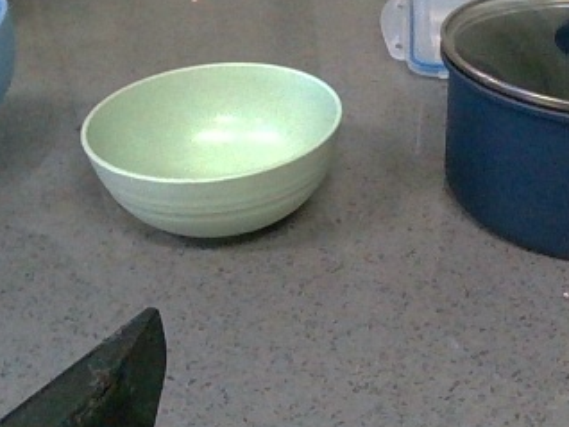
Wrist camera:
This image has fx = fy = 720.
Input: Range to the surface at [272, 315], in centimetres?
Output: 33.1 cm.
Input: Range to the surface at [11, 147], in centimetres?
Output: 49.0 cm.
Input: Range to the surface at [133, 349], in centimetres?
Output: 9.3 cm.
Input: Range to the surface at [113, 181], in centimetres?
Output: 34.5 cm.
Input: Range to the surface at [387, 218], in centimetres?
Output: 38.7 cm.
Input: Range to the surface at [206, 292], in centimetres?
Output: 34.9 cm.
